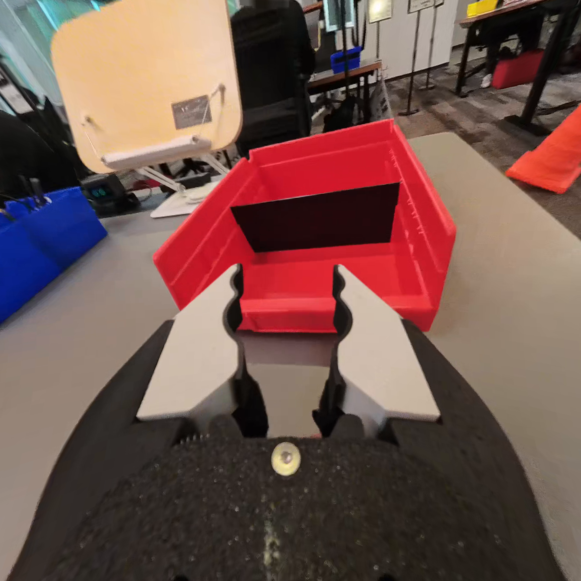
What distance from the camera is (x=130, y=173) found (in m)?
3.14

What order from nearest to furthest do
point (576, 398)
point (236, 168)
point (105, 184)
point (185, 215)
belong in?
point (576, 398) → point (236, 168) → point (185, 215) → point (105, 184)

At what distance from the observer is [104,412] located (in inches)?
2.43

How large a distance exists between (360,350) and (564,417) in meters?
0.17

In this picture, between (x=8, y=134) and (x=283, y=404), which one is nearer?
(x=283, y=404)

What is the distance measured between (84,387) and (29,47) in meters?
7.29

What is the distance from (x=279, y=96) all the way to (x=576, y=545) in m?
1.93

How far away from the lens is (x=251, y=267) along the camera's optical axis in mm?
328

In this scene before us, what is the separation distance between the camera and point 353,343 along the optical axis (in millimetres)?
81

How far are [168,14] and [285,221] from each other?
1.294ft

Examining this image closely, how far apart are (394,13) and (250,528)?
6.40 metres

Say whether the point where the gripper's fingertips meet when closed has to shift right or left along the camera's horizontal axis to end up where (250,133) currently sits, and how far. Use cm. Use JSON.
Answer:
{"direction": "left", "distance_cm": 26.8}

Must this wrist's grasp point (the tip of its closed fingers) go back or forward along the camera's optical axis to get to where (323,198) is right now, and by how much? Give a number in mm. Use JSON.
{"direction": "forward", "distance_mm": 119}

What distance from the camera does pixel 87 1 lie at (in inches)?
194.98

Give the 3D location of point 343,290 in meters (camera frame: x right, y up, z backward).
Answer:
(0.024, 0.000, -0.109)

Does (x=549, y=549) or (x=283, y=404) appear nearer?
(x=549, y=549)

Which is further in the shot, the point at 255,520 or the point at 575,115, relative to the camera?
the point at 575,115

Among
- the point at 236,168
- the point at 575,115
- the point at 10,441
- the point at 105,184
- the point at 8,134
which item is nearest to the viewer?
the point at 10,441

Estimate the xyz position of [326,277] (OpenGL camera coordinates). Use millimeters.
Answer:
(41, 16, -281)

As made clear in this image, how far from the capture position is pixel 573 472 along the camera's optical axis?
0.13 m

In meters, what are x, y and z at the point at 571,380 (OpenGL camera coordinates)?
(0.185, -0.059, -0.161)

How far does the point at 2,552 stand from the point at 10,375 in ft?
0.65

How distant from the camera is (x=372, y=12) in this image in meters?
2.58

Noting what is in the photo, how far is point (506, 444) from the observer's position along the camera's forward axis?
2.18 inches

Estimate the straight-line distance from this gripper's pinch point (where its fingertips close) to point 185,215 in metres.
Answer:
0.46

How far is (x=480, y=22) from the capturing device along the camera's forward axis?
282.5 centimetres

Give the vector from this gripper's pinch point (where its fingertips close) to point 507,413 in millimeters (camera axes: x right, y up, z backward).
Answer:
(139, -94, -4)
